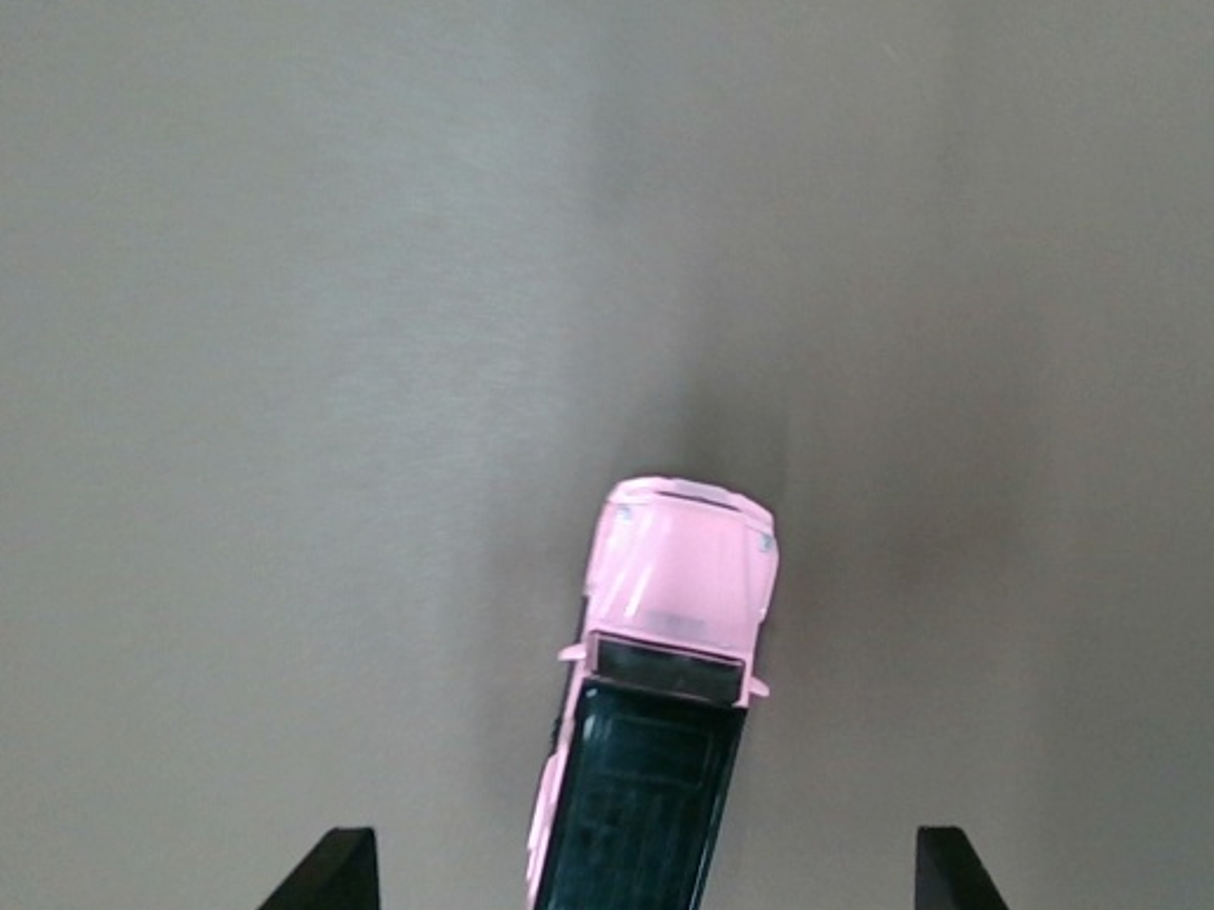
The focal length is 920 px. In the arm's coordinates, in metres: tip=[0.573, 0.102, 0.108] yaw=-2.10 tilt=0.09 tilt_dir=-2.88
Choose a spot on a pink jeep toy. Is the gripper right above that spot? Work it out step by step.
Pink jeep toy: pixel (664, 685)
Where the gripper would land: (648, 719)
Gap right in the picture: about 0.004 m
Gap up in the picture: about 0.008 m
Picture right, in the arm's axes = (cos(yaw), sin(yaw)) = (cos(-2.10), sin(-2.10)) = (-0.505, -0.863)
Picture up, in the arm's axes = (-sin(yaw), cos(yaw)) = (0.863, -0.505)
Move = gap right * picture right + gap up * picture up = 0.004 * (-0.505, -0.863) + 0.008 * (0.863, -0.505) = (0.005, -0.007) m
New position = tip + move = (0.573, 0.102) + (0.005, -0.007) = (0.578, 0.095) m
Distance to move = sqrt(0.005^2 + (-0.007)^2) = 0.009 m
Lined up (within 0.02 m)? 0.009 < 0.02, so yes
